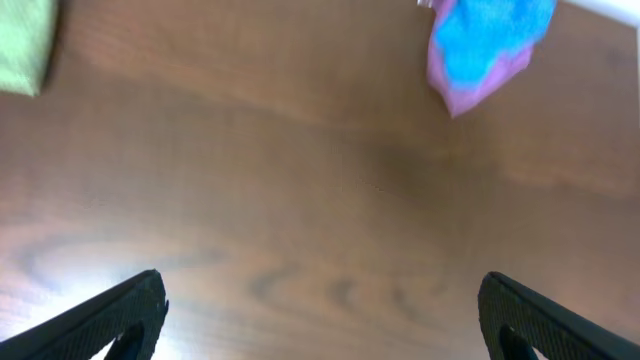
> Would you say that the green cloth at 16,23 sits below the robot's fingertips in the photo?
No.
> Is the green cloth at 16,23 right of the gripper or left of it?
Left.
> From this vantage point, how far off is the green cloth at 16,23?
34 cm.
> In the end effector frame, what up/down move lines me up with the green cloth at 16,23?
Up by 8 cm.
